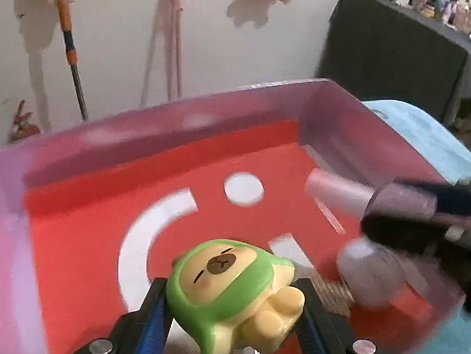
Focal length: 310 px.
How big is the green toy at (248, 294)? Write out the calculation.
Physical size ≈ 4.0 cm
Opposite edges: (171, 311), (290, 285)
Apparent size = √((290 - 171)² + (311 - 285)²) = 122 px
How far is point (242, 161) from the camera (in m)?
0.28
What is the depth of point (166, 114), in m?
0.23
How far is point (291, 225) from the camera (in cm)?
24.4
